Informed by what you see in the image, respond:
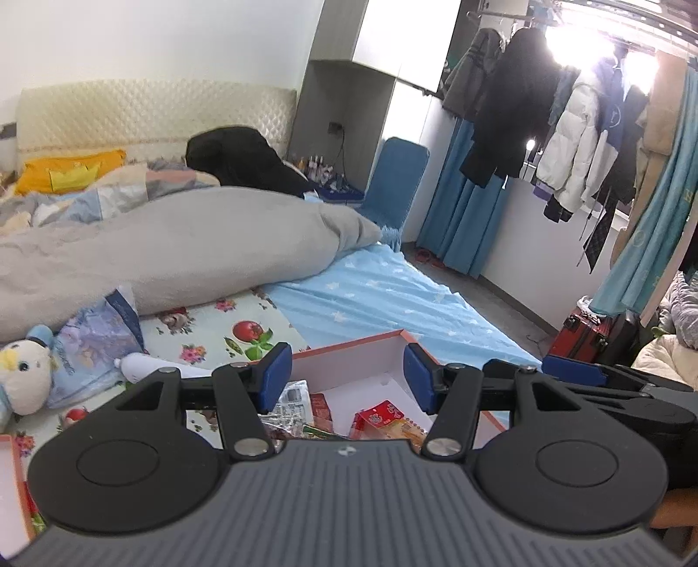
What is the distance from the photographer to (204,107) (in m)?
1.61

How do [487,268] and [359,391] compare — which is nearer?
[359,391]

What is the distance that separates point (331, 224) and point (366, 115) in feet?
4.38

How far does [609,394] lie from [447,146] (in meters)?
2.55

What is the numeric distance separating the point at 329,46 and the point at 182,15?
0.93 metres

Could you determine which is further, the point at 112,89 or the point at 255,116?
the point at 255,116

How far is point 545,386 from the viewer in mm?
82

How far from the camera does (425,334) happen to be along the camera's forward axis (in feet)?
2.62

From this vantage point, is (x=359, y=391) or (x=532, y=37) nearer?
(x=359, y=391)

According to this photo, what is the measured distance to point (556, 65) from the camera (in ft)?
3.37

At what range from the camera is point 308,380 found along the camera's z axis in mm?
547

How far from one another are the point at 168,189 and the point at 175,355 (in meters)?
0.60

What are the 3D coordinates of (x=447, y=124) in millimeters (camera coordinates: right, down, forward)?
(748, -1122, 2209)

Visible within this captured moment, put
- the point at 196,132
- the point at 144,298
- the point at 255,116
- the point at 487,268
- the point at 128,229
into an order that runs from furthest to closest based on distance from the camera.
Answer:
the point at 487,268
the point at 255,116
the point at 196,132
the point at 128,229
the point at 144,298

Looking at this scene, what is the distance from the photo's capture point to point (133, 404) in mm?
72

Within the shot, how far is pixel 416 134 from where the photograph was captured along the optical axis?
2.08 m

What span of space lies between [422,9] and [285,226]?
174.1cm

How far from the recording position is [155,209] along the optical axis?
830 millimetres

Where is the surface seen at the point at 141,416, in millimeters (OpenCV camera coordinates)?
(-50, 34, 61)

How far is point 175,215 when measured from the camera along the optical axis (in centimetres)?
82.7

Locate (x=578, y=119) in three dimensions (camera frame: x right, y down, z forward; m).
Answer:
(0.847, -0.569, 0.880)

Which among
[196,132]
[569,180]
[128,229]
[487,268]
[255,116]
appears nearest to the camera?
[128,229]

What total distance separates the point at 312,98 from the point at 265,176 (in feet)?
3.68
